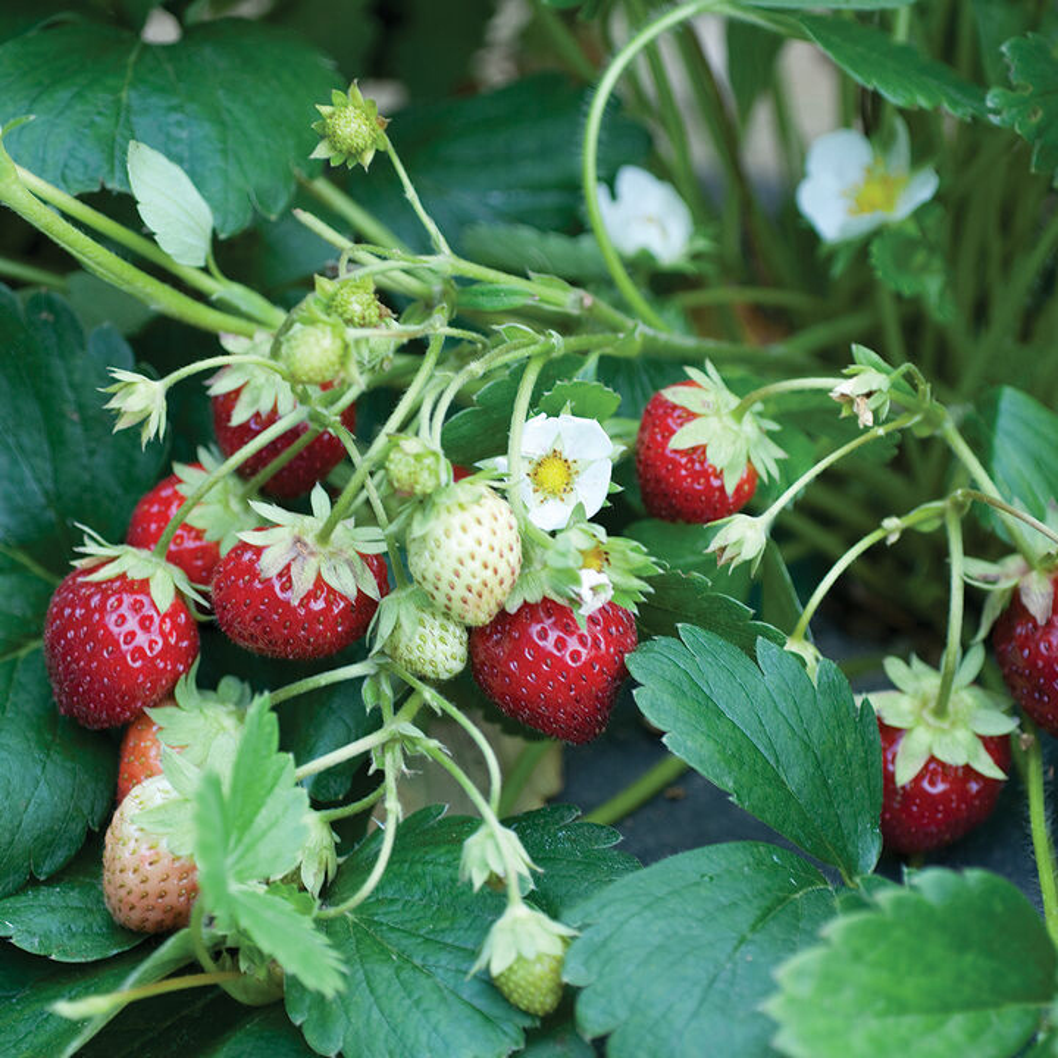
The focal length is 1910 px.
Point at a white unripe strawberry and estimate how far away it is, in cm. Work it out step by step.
Position in the image: (146, 867)
Endpoints: (135, 786), (155, 932)
Size in pixels = √((155 − 135)² + (932 − 786)²) = 147 px
Real size ≈ 1.9 cm
Depth = focal length × real size / size in pixels = 1910 × 1.9 / 147 = 24.7 cm
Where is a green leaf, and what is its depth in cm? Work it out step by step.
Position in the image: (440, 939)
Endpoints: (316, 1048), (572, 819)
Size in pixels = √((572 − 316)² + (1048 − 819)²) = 343 px
Real size ≈ 4.3 cm
Depth = focal length × real size / size in pixels = 1910 × 4.3 / 343 = 23.9 cm
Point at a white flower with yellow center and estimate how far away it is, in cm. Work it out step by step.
Position in the image: (860, 184)
Endpoints: (797, 196), (933, 171)
Size in pixels = √((933 − 797)² + (196 − 171)²) = 138 px
Real size ≈ 2.5 cm
Depth = focal length × real size / size in pixels = 1910 × 2.5 / 138 = 34.6 cm
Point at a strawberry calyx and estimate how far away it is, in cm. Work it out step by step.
Position in the image: (936, 726)
Endpoints: (873, 692), (1007, 733)
Size in pixels = √((1007 − 873)² + (733 − 692)²) = 140 px
Real size ≈ 2.0 cm
Depth = focal length × real size / size in pixels = 1910 × 2.0 / 140 = 27.3 cm
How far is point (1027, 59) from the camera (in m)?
0.289
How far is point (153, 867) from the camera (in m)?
0.246
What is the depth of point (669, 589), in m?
0.257
